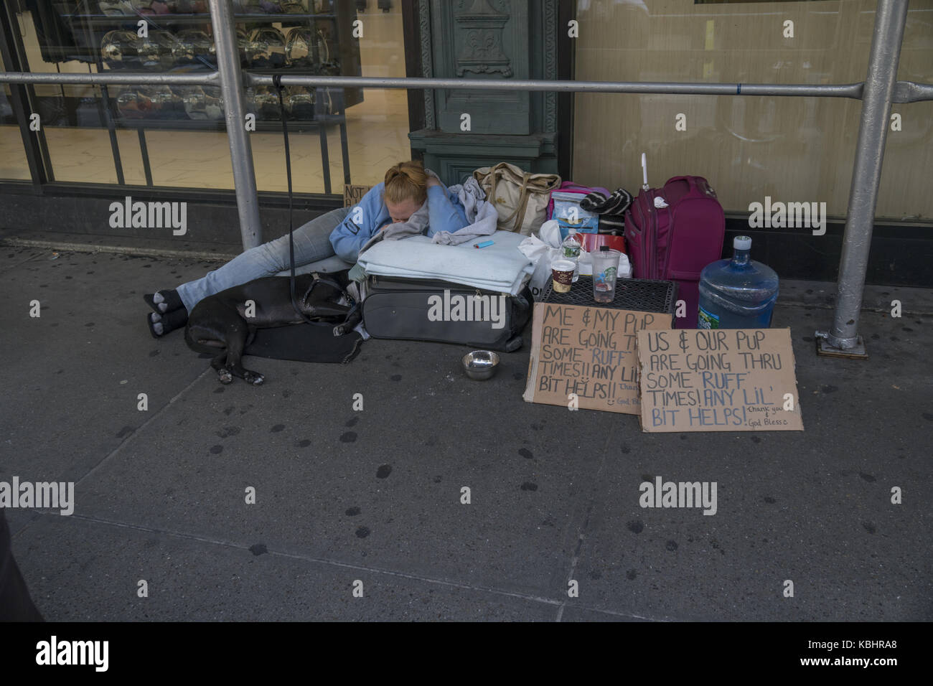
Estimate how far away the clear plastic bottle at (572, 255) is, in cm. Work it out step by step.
Endpoints: (573, 229), (573, 282)
Real span ≈ 26.5 cm
Span in pixels = 282 - 229 = 53 px
Focal length ≈ 780 px
Distance from the camera = focal length · real span / span in pixels = 780 · 26.5 / 53 = 390.0 cm
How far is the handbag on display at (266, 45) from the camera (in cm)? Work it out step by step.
Endpoints: (266, 27), (266, 68)
Real span ≈ 29.3 cm
Span in pixels = 68 - 27 = 41 px
Distance from the camera = focal length · real span / span in pixels = 780 · 29.3 / 41 = 557.4 cm
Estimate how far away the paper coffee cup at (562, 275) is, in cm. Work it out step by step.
Endpoints: (563, 258), (563, 293)
Real span ≈ 16.7 cm
Span in pixels = 293 - 258 = 35 px
Distance from the camera = focal length · real span / span in pixels = 780 · 16.7 / 35 = 372.2 cm
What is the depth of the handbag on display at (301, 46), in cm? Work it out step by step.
Endpoints: (298, 26), (300, 67)
Real span ≈ 28.5 cm
Span in pixels = √((300 - 298)² + (67 - 26)²) = 41 px
Distance from the camera = focal length · real span / span in pixels = 780 · 28.5 / 41 = 542.2 cm
